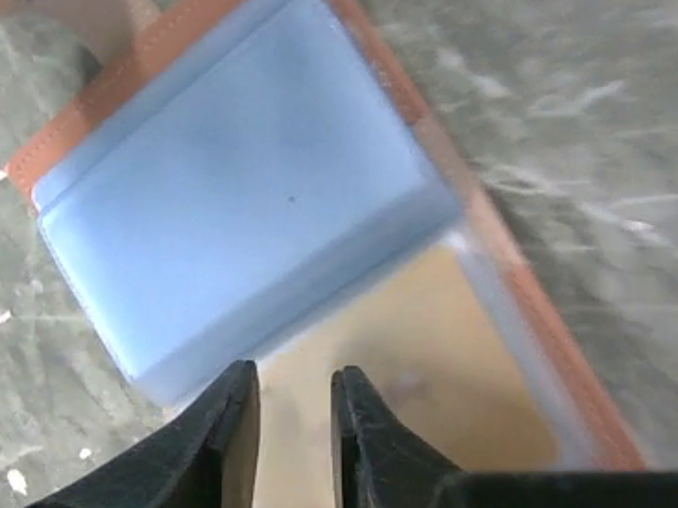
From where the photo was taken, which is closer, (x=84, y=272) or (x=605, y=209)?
(x=605, y=209)

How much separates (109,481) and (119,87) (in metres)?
0.13

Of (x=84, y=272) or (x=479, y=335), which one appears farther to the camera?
(x=84, y=272)

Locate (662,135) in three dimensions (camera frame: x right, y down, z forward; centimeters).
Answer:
(7.0, -2.6, 16.1)

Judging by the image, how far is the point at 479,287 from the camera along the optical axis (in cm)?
16.4

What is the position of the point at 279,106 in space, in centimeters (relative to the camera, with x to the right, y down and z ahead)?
(-1.4, -3.4, 17.0)

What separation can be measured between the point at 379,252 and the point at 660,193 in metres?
0.06

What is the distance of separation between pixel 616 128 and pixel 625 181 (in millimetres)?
12

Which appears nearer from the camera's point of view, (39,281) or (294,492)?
(294,492)

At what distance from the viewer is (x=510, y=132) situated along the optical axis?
169 millimetres

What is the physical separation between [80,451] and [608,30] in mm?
182

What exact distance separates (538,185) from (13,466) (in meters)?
0.18

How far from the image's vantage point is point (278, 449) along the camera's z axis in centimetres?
17.5

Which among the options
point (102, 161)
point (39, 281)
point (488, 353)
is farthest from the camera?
point (39, 281)

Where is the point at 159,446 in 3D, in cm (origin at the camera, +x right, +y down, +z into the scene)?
(-2.4, 2.6, 9.5)

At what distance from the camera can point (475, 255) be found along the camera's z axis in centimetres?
16.8

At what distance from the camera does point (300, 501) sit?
17.5 cm

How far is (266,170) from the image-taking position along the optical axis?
0.17 m

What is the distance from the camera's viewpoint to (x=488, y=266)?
168 mm

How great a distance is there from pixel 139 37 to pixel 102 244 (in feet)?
0.18

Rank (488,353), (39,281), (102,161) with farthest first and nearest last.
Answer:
(39,281) → (102,161) → (488,353)

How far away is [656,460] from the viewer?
17.0cm

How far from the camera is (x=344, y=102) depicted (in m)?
0.17
